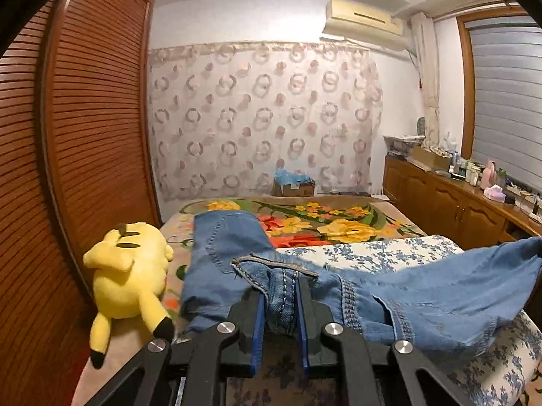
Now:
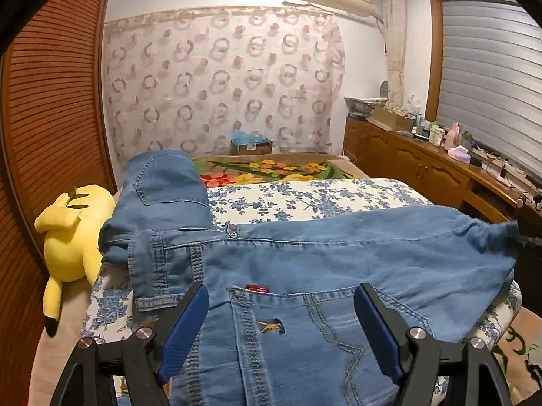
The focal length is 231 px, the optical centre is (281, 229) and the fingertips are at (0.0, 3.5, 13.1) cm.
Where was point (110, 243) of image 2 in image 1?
[194, 313]
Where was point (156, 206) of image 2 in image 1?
[233, 274]
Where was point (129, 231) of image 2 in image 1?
[214, 303]
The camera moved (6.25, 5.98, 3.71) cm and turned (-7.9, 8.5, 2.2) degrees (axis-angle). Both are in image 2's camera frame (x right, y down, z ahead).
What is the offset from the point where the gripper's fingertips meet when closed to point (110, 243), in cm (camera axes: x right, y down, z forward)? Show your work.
Same point in image 1: (194, 313)
Lens distortion: too large to triangulate
Depth ~ 22.8 cm
Right of the camera ~ -21.1 cm
Down from the camera ~ 1.7 cm
Offset = (right, down, depth) - fingertips = (-21.1, 1.7, 22.8) - (0.0, 3.5, 13.1) = (-21.1, -1.8, 9.7) cm
If I closed now, would that point be between the fingertips? no
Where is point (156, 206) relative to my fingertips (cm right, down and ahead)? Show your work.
Same point in image 1: (233, 274)
Lens distortion: too large to triangulate
Depth ~ 29.5 cm
Right of the camera ~ -17.9 cm
Down from the camera ~ -3.3 cm
Offset = (right, down, depth) - fingertips = (-17.9, -3.3, 29.5) - (0.0, 3.5, 13.1) = (-17.9, -6.8, 16.4) cm
If I closed now, would that point be between the fingertips? no
